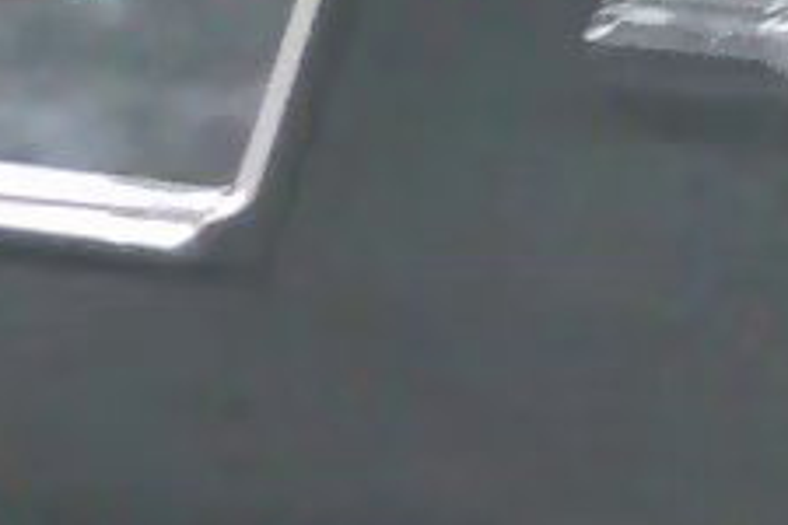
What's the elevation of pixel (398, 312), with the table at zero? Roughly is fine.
0 inches
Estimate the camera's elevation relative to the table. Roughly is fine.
11 inches
